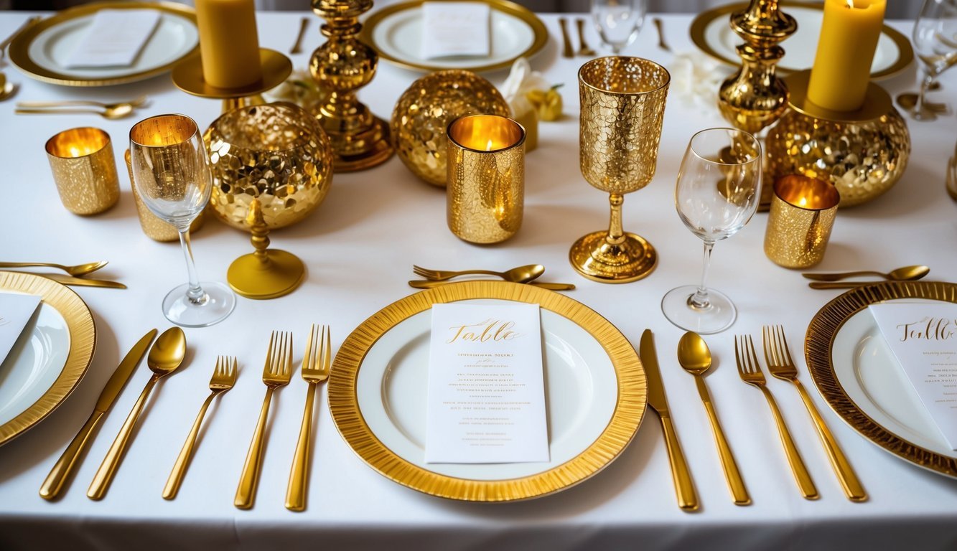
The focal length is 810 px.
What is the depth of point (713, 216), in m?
0.854
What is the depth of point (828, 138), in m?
1.030
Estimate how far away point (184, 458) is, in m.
0.785
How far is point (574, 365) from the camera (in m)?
0.792
